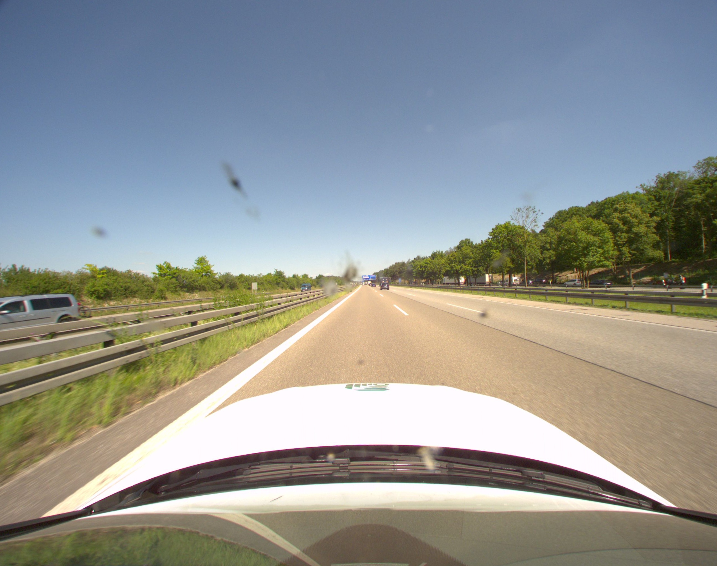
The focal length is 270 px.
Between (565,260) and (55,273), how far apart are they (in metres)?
56.3

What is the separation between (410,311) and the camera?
13.9 m

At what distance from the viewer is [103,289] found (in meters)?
31.6

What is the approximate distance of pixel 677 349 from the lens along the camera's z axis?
5.52 meters

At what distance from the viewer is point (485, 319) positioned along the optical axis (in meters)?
10.3

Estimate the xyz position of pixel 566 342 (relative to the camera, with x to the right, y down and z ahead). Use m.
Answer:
(4.76, 1.43, 6.31)

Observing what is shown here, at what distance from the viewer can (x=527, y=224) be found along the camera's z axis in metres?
42.2

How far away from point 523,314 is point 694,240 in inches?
3256

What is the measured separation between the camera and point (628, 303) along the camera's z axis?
1355 cm

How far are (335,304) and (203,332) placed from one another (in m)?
12.8

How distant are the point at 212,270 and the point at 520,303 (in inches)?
2239

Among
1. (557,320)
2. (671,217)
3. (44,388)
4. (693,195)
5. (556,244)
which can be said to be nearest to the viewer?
(44,388)

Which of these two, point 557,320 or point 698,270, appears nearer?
point 557,320

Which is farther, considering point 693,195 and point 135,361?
point 693,195

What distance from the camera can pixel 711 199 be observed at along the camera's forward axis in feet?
137

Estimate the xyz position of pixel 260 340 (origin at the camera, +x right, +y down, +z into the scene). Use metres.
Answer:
(-2.78, 1.57, 7.23)

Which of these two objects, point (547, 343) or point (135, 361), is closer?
point (135, 361)

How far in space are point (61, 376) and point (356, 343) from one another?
16.2 ft

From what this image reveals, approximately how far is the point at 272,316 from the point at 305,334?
9.38ft

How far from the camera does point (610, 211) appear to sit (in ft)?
175

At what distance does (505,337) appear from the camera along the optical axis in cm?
708

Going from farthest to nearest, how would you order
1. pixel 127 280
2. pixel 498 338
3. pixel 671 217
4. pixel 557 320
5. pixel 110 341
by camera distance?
1. pixel 671 217
2. pixel 127 280
3. pixel 557 320
4. pixel 498 338
5. pixel 110 341

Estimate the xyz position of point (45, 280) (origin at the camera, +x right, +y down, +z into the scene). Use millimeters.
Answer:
(-31793, -116, 26817)
